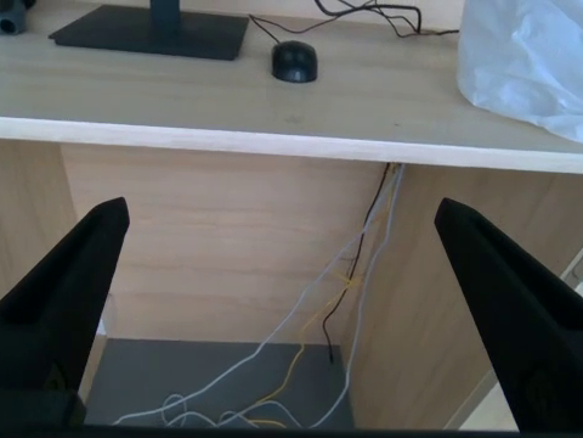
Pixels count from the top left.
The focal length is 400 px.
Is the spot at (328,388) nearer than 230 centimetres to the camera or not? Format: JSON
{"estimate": true}
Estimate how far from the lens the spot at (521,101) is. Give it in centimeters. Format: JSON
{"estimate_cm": 40.0}
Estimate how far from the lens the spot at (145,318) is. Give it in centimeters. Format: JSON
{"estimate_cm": 112.9}
